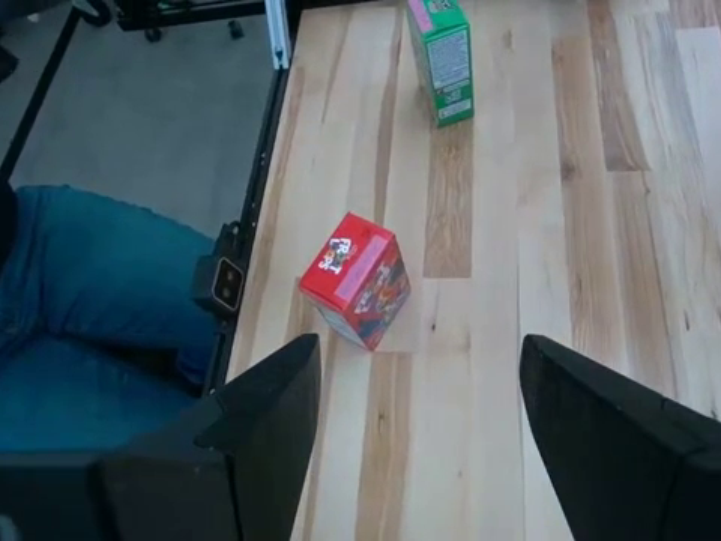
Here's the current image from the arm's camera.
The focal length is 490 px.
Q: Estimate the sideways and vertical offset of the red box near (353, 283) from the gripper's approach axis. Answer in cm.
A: Left: 2.9 centimetres, then down: 7.4 centimetres
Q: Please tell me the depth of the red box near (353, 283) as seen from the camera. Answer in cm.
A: Around 35.4 centimetres
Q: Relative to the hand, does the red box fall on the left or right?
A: Left
